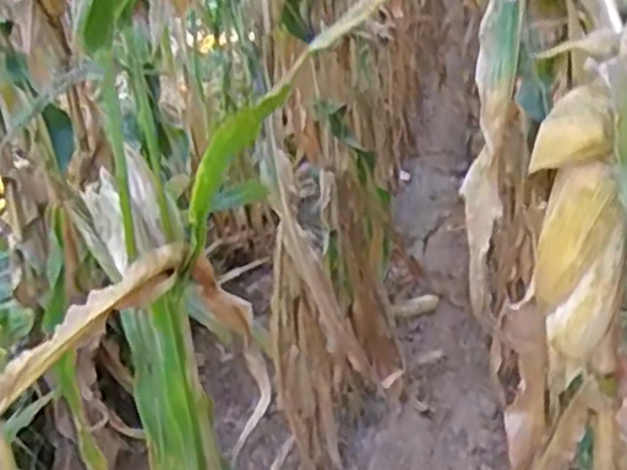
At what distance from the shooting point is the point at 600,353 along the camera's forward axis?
112.4 cm

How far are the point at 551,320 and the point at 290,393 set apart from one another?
1.31 metres

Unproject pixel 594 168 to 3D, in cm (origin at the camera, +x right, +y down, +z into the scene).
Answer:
(27.9, -6.6, 80.4)

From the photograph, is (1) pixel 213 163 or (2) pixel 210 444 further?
(2) pixel 210 444

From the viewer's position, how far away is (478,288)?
1.05m

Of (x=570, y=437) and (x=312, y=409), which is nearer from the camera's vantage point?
(x=570, y=437)

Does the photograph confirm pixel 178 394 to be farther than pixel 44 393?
No

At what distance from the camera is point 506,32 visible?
3.259 ft

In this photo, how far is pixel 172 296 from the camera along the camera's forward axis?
1.19m

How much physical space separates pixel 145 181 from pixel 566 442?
723mm

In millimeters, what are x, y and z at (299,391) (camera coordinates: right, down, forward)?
(-37, 407, 2129)

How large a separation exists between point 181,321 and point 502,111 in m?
0.56

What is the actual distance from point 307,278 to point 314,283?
0.04 m

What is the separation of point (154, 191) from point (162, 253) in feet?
0.55

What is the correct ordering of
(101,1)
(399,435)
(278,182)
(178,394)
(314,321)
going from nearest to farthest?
(101,1) < (178,394) < (278,182) < (314,321) < (399,435)

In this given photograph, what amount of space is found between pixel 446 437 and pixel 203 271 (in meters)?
1.88

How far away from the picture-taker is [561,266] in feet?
2.81

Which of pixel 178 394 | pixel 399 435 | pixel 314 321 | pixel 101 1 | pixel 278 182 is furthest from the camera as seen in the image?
pixel 399 435

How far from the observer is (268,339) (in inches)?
80.90

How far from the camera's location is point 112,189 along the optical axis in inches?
46.20

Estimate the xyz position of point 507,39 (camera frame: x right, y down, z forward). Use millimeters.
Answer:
(238, -240, 995)

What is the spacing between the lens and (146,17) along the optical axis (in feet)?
5.32

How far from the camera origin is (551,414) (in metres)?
1.17
